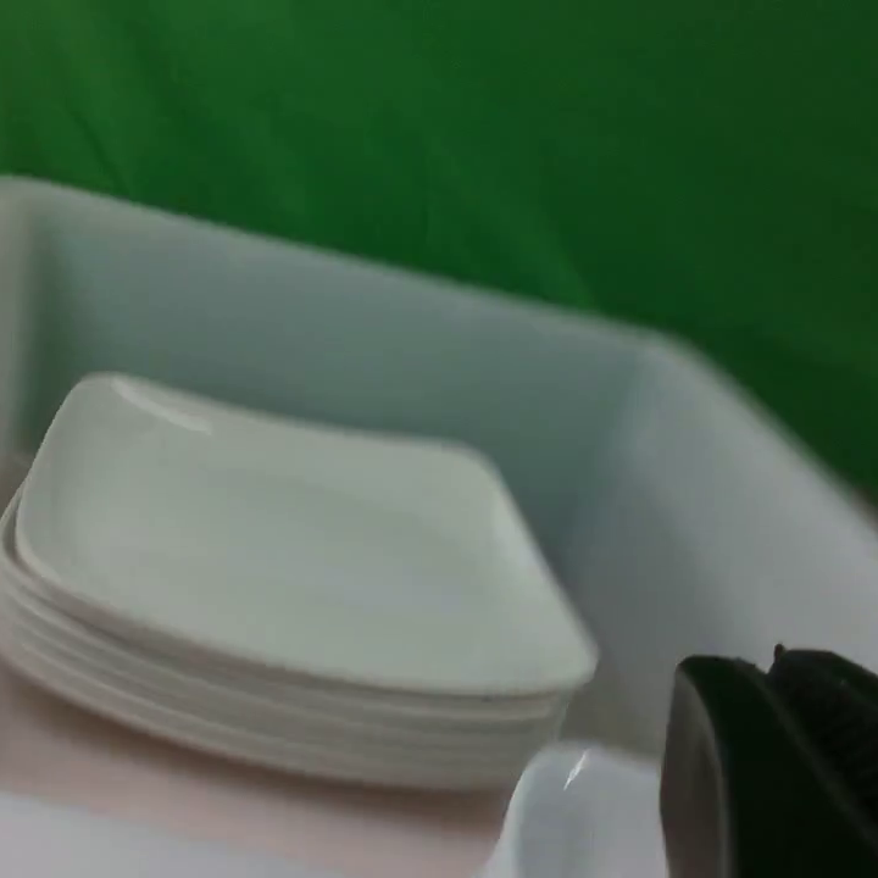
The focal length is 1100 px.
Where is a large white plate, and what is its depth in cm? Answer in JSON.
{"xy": [314, 550], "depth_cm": 49.7}
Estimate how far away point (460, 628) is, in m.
0.452
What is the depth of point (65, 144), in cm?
60.9
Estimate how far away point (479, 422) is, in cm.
62.7
